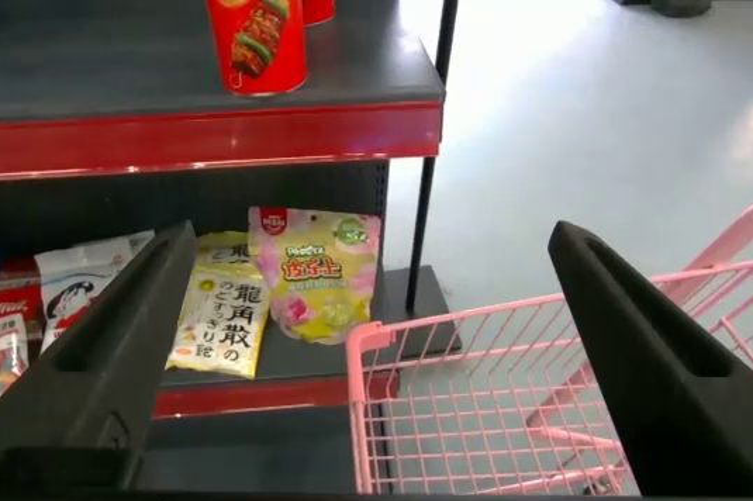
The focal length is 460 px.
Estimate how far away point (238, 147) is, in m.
0.348
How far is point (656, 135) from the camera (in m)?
1.917
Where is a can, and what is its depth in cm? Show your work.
Position in the image: (256, 26)
Endpoints: (215, 48), (304, 43)
Apparent size = √((304 - 215)² + (48 - 43)²) = 89 px
Actual size ≈ 6.3 cm
Depth = focal length · actual size / apparent size = 460 · 6.3 / 89 = 32.6 cm
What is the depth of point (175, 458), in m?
0.944
